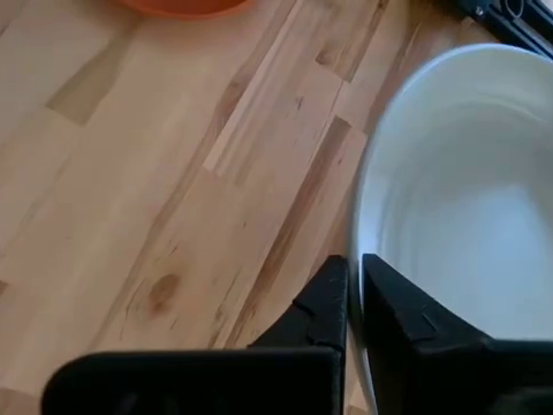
Camera-to-spot at pixel (227, 115) range?
A: 349 mm
B: 188 mm
=> A
Camera-to-spot at pixel (360, 318) range?
A: 41 mm
B: 91 mm
C: 19 mm
D: 9 mm
=> B
Camera-to-spot at pixel (325, 360) range?
A: 35 mm
B: 19 mm
C: 11 mm
D: 63 mm
=> A
